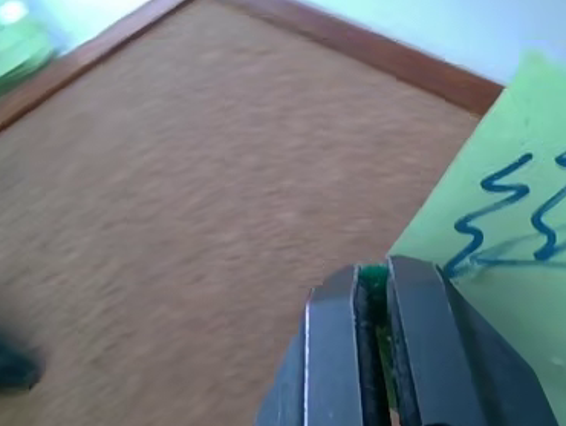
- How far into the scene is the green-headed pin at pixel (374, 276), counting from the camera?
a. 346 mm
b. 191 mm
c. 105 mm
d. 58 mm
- c. 105 mm
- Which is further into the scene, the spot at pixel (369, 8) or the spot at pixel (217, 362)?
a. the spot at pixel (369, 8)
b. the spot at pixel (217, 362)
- a. the spot at pixel (369, 8)
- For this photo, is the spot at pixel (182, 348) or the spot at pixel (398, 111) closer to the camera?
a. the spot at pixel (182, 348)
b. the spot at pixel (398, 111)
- a. the spot at pixel (182, 348)
